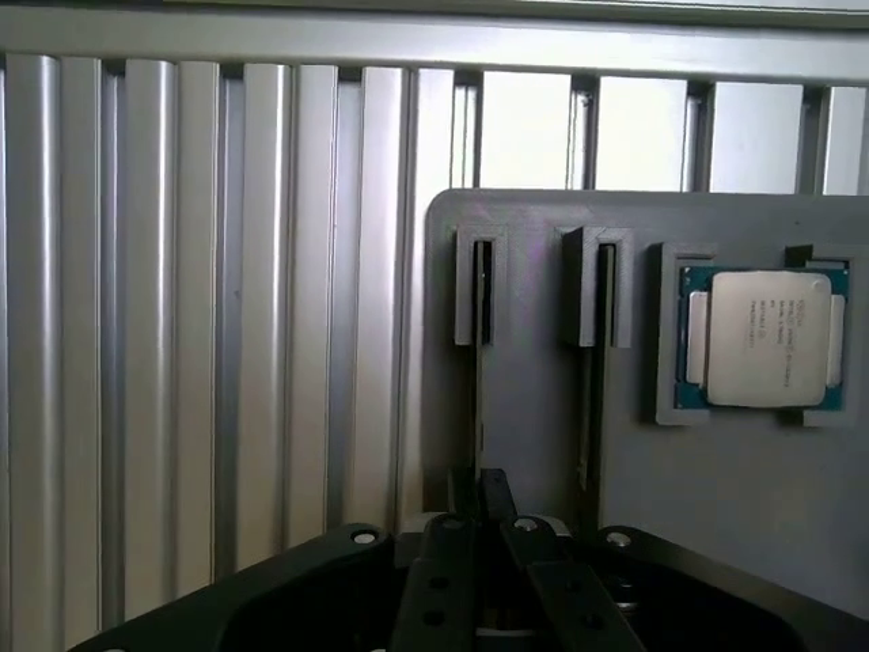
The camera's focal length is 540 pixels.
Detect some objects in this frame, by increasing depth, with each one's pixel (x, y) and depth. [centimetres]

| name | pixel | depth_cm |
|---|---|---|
| silver computer processor | [769, 332] | 16.4 |
| gray plastic tray | [576, 371] | 17.9 |

